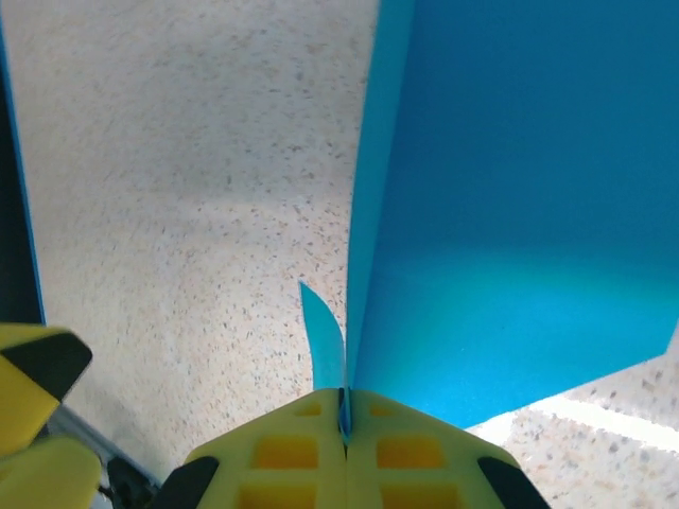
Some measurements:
Q1. Can you tell how far the surface at (51, 399) is from the camera? Use centimetres. Digits only.
A1. 15.1

Q2. what is distance between the surface at (338, 57) and the surface at (181, 142)
Use centimetres. Digits only.
A2. 14.8

Q3. Which is farther away in this picture, the surface at (234, 347) or the surface at (541, 47)?
A3. surface at (234, 347)

Q4. Roughly how far is the surface at (616, 60) from the surface at (121, 436) in the actual scene? Use centimetres. Digits only.
A4. 53.1

Q5. the depth at the surface at (181, 142)? Use centimetres. Digits only.
A5. 30.2

Q6. Based on this photo, what's the distance between the surface at (541, 47) and the surface at (234, 347)? Use centimetres. Digits only.
A6. 25.6

Q7. Camera distance of the surface at (338, 57)? Use centimetres. Digits only.
A7. 21.0

